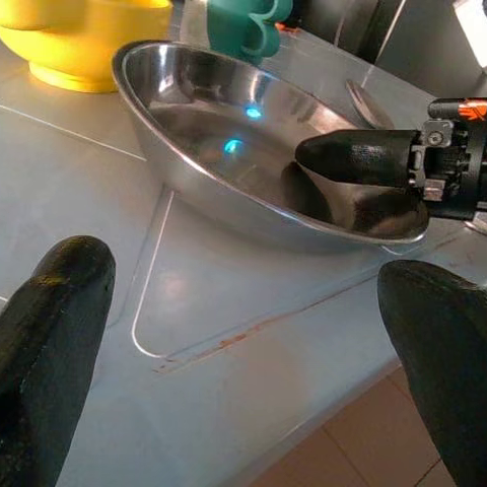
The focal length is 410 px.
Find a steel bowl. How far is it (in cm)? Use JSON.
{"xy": [221, 126], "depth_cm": 25.0}
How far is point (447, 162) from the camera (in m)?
0.19
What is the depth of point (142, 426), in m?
0.10
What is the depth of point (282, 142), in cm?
26.0
